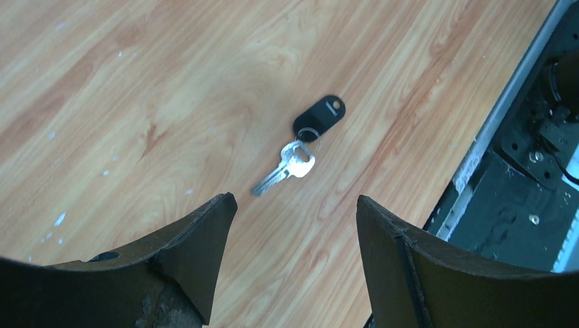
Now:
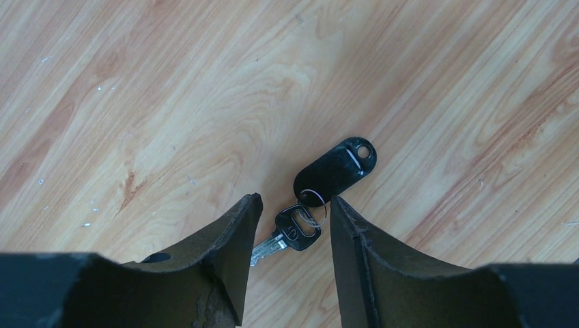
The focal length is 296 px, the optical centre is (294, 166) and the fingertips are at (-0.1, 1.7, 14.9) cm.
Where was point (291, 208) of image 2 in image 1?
[291, 144]
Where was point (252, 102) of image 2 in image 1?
[257, 70]
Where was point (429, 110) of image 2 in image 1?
[372, 79]
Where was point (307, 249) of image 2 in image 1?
[306, 175]
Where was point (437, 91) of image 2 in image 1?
[375, 68]
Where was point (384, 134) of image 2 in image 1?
[348, 93]
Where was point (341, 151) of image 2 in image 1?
[322, 105]
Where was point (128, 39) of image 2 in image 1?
[148, 17]
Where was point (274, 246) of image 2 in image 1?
[281, 175]
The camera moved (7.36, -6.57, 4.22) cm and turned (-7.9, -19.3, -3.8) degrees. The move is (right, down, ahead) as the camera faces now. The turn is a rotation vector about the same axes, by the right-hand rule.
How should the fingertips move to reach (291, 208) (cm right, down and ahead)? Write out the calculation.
Match in image 1: (291, 144)
Lens distortion: small
Without the rotation = (291, 144) rotated by (7.9, 19.3, 3.8) degrees = (399, 103)
Shift in x = 399 − 291 = 108 px
Pixels from centre = 399 − 294 = 105 px
Depth = (focal length × move right − pixels from centre × move ahead) ÷ shift = (296 × 7.36 − 105 × 4.22) ÷ 108 = (2178.56 − 443.1) ÷ 108 = 1735.46 ÷ 108 = 16.1 cm
Right of the camera = (x − centre x) × depth ÷ focal length = (291 − 294) × 16.1 ÷ 296 = -0.2 cm
Down from the camera = (y − centre y) × depth ÷ focal length = (208 − 166) × 16.1 ÷ 296 = 2.3 cm
Offset = (right, down, depth) − fingertips = (-0.2, 2.3, 16.1) − (-0.1, 1.7, 14.9) = (-0.1, 0.6, 1.2) cm
Would the fingertips close on that exact spot? maybe
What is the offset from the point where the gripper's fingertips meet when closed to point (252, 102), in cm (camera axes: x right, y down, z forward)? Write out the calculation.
Match in image 1: (257, 70)
Lens distortion: small
Without the rotation = (257, 70) rotated by (7.9, 19.3, 3.8) degrees = (367, 21)
Shift in x = 367 − 252 = 115 px
Pixels from centre = 367 − 294 = 73 px
Depth = (focal length × move right − pixels from centre × move ahead) ÷ shift = (296 × 7.36 − 73 × 4.22) ÷ 115 = (2178.56 − 308.06) ÷ 115 = 1870.5 ÷ 115 = 16.3 cm
Right of the camera = (x − centre x) × depth ÷ focal length = (252 − 294) × 16.3 ÷ 296 = -2.3 cm
Down from the camera = (y − centre y) × depth ÷ focal length = (102 − 166) × 16.3 ÷ 296 = -3.5 cm
Offset = (right, down, depth) − fingertips = (-2.3, -3.5, 16.3) − (-0.1, 1.7, 14.9) = (-2.2, -5.2, 1.4) cm
Would the fingertips close on that exact spot? no
